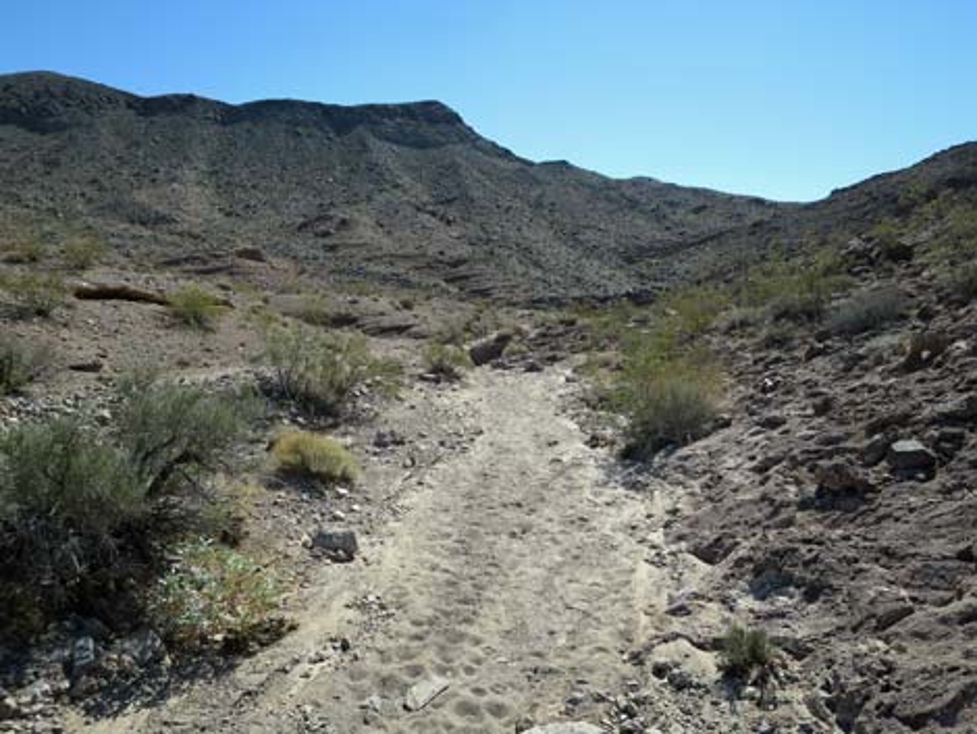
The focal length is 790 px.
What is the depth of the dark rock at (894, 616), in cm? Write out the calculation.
Endpoints: (874, 628), (913, 605)
Actual size ≈ 27.5 cm
Size in pixels = √((913 - 874)² + (628 - 605)²) = 45 px
Depth = focal length × actual size / size in pixels = 790 × 27.5 / 45 = 482.8 cm
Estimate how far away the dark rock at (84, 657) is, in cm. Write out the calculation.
Endpoints: (82, 636), (82, 674)
Actual size ≈ 22.6 cm
Size in pixels = 674 - 636 = 38 px
Depth = focal length × actual size / size in pixels = 790 × 22.6 / 38 = 469.8 cm
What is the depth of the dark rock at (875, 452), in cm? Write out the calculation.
Endpoints: (888, 436), (862, 462)
Actual size ≈ 32.5 cm
Size in pixels = √((888 - 862)² + (462 - 436)²) = 37 px
Depth = focal length × actual size / size in pixels = 790 × 32.5 / 37 = 693.9 cm
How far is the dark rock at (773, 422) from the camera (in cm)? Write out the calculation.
Endpoints: (757, 424), (786, 418)
Actual size ≈ 35.0 cm
Size in pixels = √((786 - 757)² + (424 - 418)²) = 30 px
Depth = focal length × actual size / size in pixels = 790 × 35.0 / 30 = 921.7 cm
